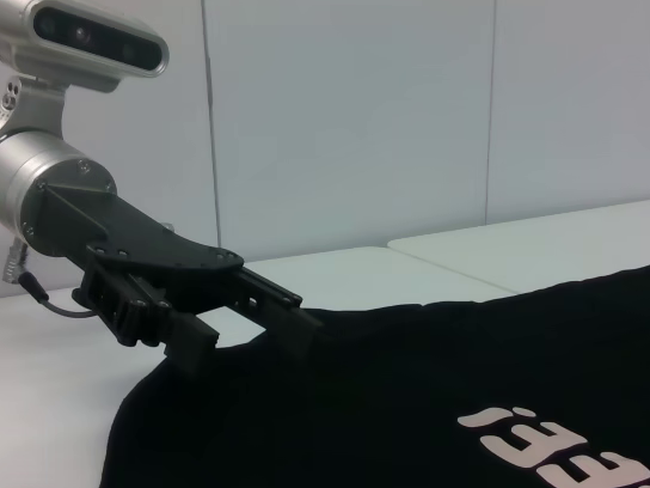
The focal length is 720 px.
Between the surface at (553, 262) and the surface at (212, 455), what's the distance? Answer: 52.5 cm.
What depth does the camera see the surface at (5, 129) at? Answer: 42.0 cm.
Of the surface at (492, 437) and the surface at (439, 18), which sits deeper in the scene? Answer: The surface at (439, 18).
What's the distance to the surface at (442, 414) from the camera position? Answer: 44.7 cm.
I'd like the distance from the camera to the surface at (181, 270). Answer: 36.7 cm.
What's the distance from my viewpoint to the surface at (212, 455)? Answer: 40.2 cm.
